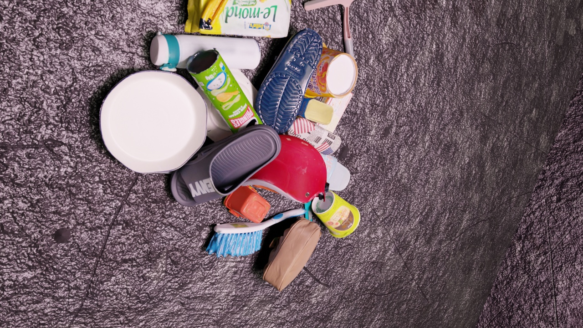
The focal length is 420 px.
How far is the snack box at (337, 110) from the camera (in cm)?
115.2
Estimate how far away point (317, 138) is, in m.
1.024
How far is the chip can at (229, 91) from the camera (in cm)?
86.0
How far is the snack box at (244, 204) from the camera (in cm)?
102.7
